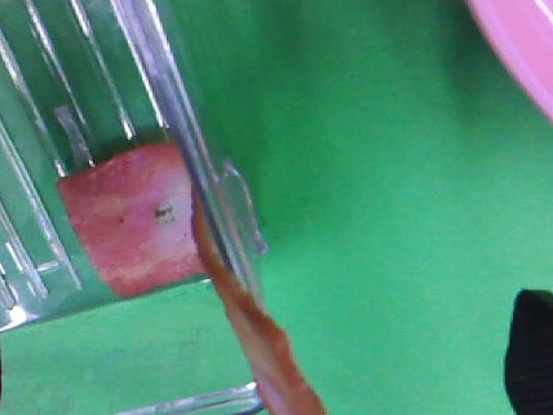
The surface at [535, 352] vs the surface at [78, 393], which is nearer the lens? surface at [535, 352]
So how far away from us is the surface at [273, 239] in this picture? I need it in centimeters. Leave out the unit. 18.4
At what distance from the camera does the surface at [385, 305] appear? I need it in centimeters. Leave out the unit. 19.2
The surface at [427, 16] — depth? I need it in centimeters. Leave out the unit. 15.6
